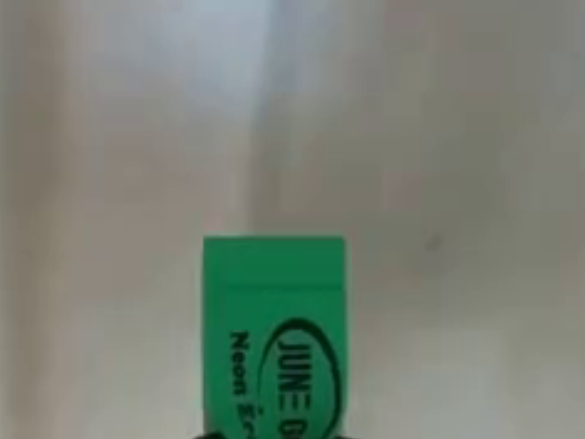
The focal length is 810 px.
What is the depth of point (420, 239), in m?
0.12
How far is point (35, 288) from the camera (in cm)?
14.0
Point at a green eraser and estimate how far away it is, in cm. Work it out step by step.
Pixel: (276, 360)
Edge pixels: (204, 405), (345, 405)
Apparent size = 345 - 204 = 141 px
True size ~ 1.7 cm
Depth = focal length * true size / apparent size = 810 * 1.7 / 141 = 9.8 cm
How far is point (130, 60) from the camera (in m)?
0.12
